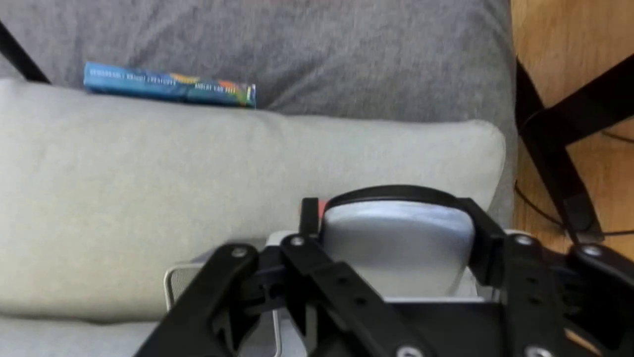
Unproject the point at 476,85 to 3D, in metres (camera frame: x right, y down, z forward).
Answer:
(0.286, -0.172, 0.660)

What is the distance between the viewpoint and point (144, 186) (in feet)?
1.440

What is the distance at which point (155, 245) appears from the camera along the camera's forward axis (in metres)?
0.432

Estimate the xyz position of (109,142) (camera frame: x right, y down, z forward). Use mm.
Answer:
(-263, -48, 456)

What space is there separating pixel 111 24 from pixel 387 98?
57.9cm

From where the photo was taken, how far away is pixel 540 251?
0.117 meters

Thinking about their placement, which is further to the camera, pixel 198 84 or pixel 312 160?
pixel 198 84

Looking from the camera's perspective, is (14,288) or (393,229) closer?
(393,229)

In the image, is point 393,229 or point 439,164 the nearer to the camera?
point 393,229

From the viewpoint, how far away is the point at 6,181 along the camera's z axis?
1.474ft

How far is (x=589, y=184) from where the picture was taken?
1.088 meters

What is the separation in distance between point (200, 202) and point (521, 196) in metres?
1.021

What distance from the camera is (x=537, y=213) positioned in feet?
3.604

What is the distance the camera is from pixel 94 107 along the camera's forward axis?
484mm

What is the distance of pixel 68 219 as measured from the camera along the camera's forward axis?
437mm

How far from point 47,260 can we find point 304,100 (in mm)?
442

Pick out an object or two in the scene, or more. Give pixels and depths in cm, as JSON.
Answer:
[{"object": "blue book", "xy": [169, 86], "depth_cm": 55.7}]

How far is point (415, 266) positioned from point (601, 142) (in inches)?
49.59
